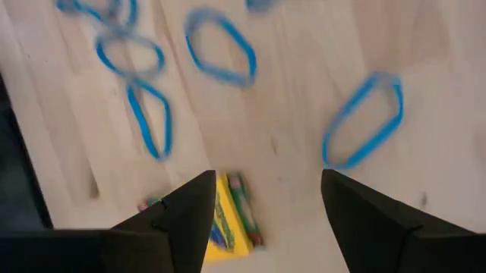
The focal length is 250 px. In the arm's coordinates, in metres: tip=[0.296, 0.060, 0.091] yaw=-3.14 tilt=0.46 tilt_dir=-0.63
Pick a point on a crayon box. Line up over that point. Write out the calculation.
Crayon box: pixel (228, 220)
Spot straight below the gripper: (300, 150)
Offset right in the image ≈ -0.059 m
Offset up in the image ≈ -0.064 m
Image right, in the arm's axes = (cos(yaw), sin(yaw)) = (cos(-3.14), sin(-3.14)) = (-1.000, -0.002)
Image up, in the arm's axes = (-sin(yaw), cos(yaw)) = (0.002, -1.000)
Move = offset right × image right + offset up × image up = -0.059 × (-1.000, -0.002) + (-0.064) × (0.002, -1.000) = (0.059, 0.064) m
New position = tip + move = (0.296, 0.060) + (0.059, 0.064) = (0.355, 0.124) m
Distance to move = √(0.059² + 0.064²) = 0.087 m
Already lined up (within 0.02 m)? 0.087 ≥ 0.02, so no
